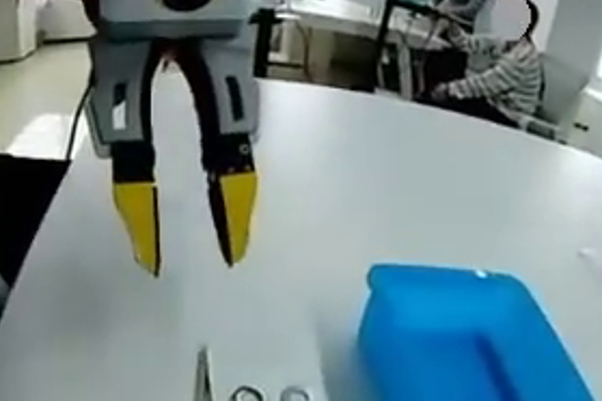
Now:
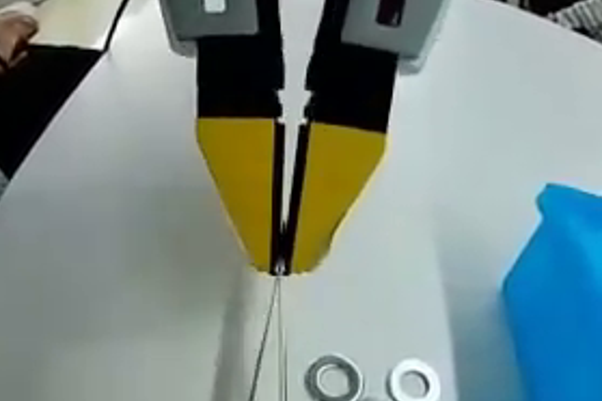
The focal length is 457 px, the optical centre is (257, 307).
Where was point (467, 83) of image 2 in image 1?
[340, 184]
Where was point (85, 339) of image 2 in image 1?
[87, 388]
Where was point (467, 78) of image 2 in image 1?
[341, 180]
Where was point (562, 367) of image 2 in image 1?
[392, 374]
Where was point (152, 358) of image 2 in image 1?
[133, 396]
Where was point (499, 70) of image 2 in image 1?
[370, 166]
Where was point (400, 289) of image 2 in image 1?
[286, 343]
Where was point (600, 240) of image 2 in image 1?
[425, 292]
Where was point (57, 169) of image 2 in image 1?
[43, 275]
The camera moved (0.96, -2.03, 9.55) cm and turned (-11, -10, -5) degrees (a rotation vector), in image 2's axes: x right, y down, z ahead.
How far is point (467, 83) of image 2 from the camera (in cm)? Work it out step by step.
Same point in image 1: (340, 184)
Lens distortion: too large to triangulate
Estimated depth ≈ 29.6 cm
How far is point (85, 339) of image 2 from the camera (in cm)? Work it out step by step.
Same point in image 1: (87, 388)
Lens distortion: too large to triangulate
Estimated depth ≈ 15.3 cm
